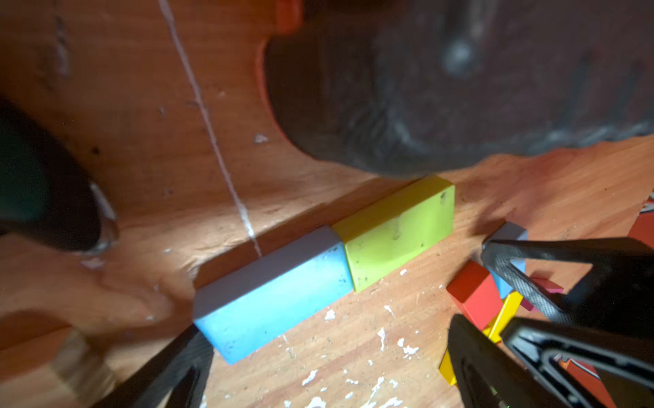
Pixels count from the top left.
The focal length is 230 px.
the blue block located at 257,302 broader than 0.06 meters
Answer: Nope
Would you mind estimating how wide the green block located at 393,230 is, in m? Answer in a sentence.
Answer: Side to side, the width of the green block located at 393,230 is about 0.033 meters.
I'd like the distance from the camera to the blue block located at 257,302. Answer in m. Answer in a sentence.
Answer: Relative to the camera, the blue block located at 257,302 sits at a depth of 0.085 meters.
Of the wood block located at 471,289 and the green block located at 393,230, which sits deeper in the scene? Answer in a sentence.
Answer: Seen from the camera, of the wood block located at 471,289 and the green block located at 393,230 the further one is the wood block.
